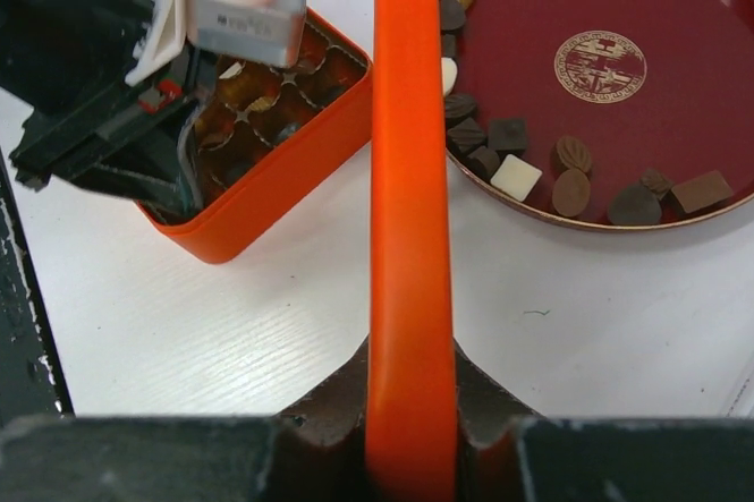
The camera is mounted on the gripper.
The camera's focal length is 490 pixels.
> Give me the width of the chocolate near x=573, y=187, please. Answer in a sentence.
That'd be about 0.025 metres.
> Width across the round gold emblem, please. Answer in a sentence.
That'd be about 0.070 metres.
